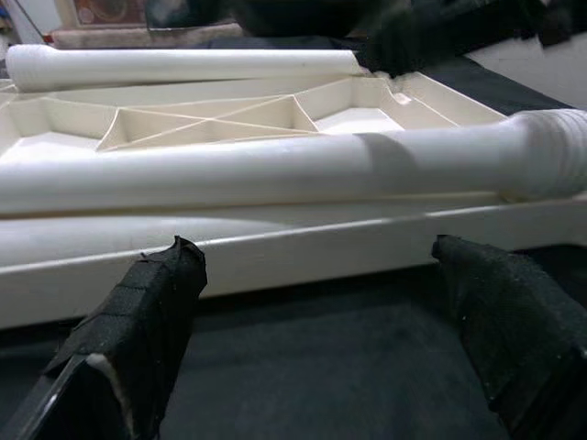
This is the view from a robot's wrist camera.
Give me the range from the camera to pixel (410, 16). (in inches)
Approximately 5.3 in.
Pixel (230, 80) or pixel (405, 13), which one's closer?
Pixel (405, 13).
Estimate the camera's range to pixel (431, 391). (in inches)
Approximately 5.5 in.
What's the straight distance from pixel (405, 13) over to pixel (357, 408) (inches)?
Approximately 5.7 in.
